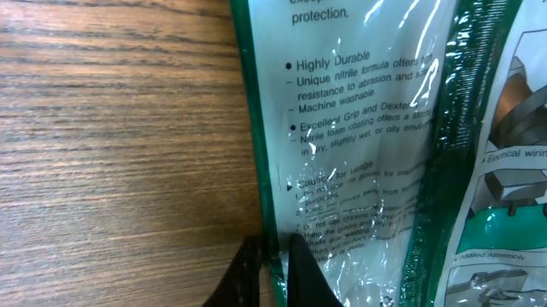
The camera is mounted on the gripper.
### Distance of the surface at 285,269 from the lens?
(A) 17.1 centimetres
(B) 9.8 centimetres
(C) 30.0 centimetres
B

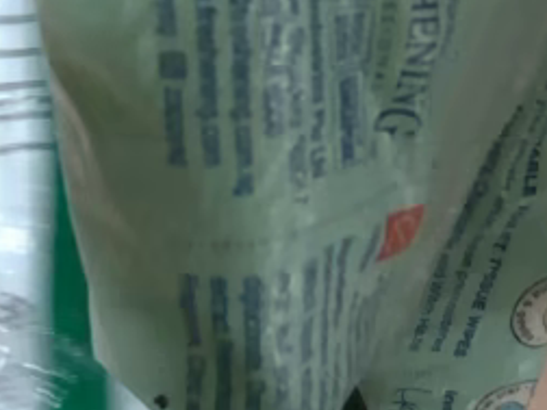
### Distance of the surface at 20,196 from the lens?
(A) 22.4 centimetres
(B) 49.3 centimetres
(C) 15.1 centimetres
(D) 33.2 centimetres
C

